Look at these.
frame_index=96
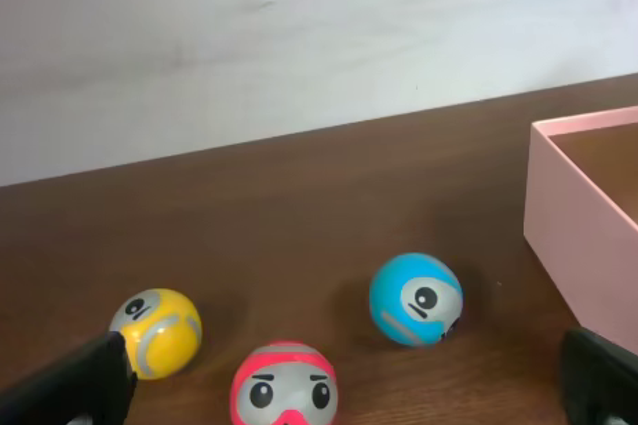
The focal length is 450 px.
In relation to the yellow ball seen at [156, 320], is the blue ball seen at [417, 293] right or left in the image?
right
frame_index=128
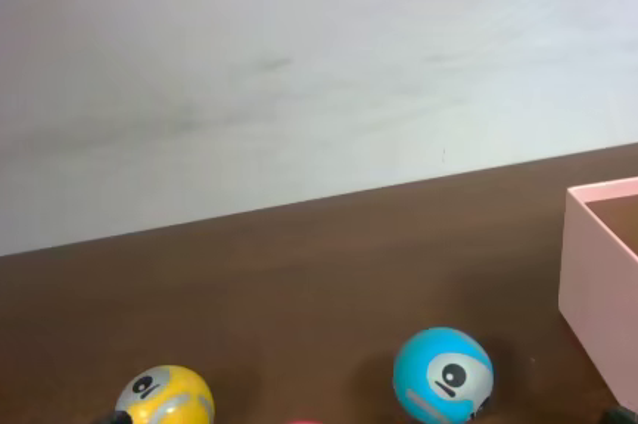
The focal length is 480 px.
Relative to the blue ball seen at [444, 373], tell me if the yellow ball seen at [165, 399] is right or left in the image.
left
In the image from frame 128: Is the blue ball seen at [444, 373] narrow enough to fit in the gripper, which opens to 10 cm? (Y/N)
Y
